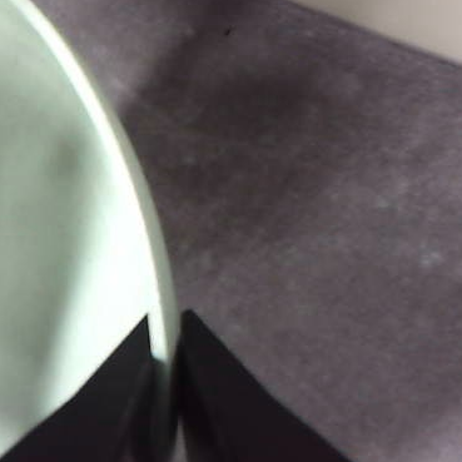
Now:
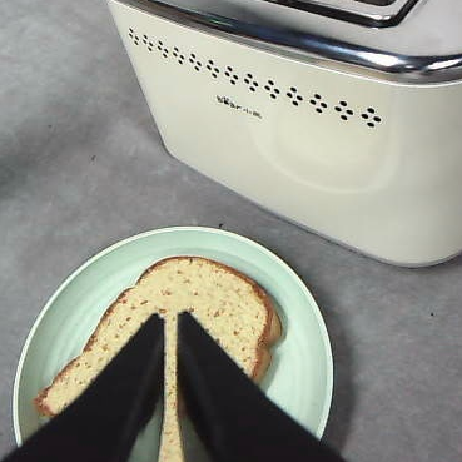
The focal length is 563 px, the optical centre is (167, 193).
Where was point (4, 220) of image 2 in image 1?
out of view
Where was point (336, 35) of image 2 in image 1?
out of view
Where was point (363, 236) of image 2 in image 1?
[449, 33]
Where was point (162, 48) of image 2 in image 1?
out of view
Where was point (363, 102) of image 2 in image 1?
out of view
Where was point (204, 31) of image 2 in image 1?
out of view
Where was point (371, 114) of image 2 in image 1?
out of view
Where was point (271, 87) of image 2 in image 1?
out of view
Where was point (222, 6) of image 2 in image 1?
out of view
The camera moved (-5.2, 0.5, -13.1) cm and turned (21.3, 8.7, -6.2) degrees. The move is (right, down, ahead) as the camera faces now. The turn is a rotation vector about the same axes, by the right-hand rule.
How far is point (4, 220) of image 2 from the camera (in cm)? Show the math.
In image 1: out of view, so can't triangulate
Depth: about 49.0 cm
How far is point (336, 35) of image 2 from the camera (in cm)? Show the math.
In image 1: out of view, so can't triangulate
Depth: about 25.3 cm
